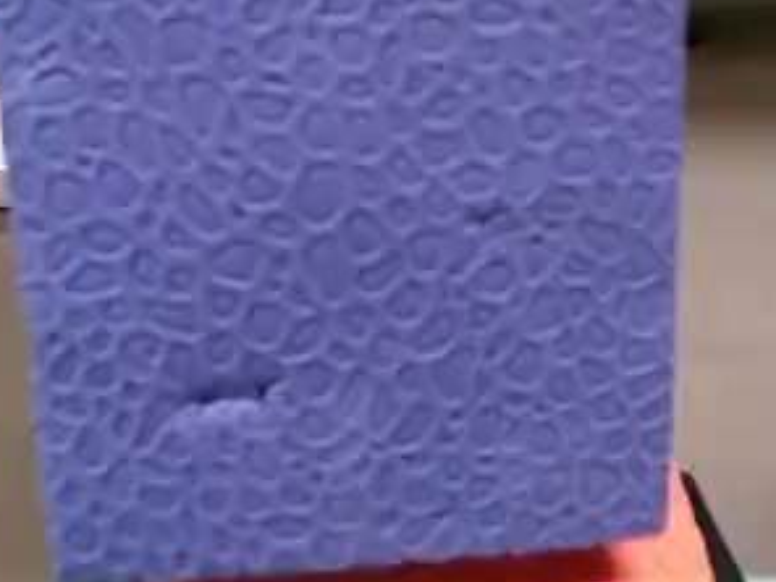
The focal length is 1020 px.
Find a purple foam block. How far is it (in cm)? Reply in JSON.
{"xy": [344, 176], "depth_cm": 8.3}
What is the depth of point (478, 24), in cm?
8.2
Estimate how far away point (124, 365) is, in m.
0.091
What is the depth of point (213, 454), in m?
0.095
